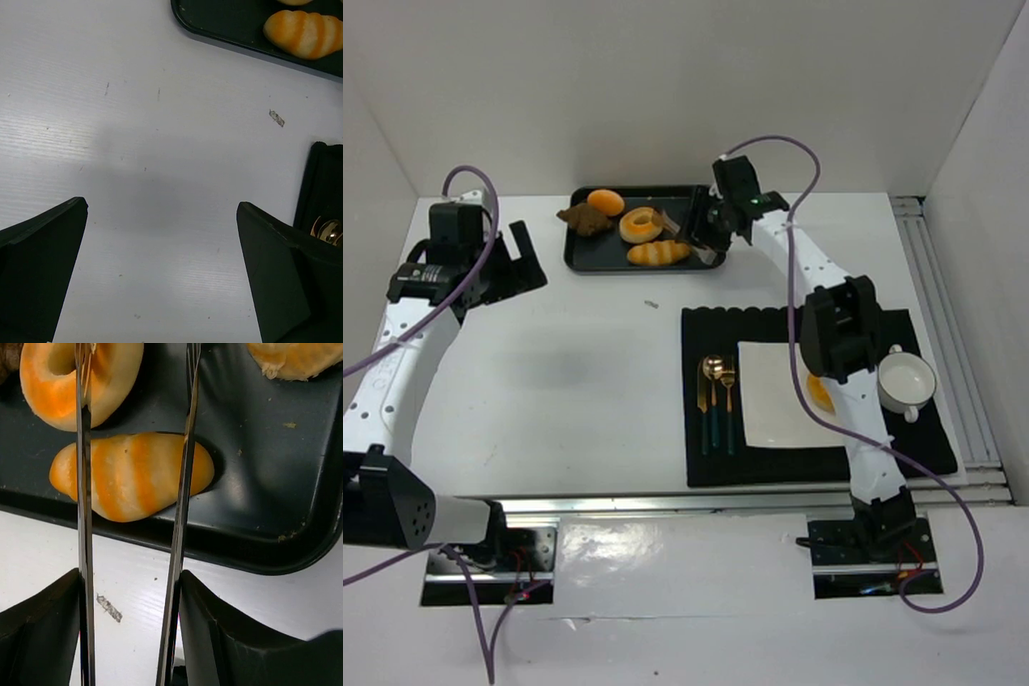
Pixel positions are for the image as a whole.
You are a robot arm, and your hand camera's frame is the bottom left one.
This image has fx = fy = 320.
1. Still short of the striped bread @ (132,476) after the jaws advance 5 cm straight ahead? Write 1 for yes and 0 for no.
1
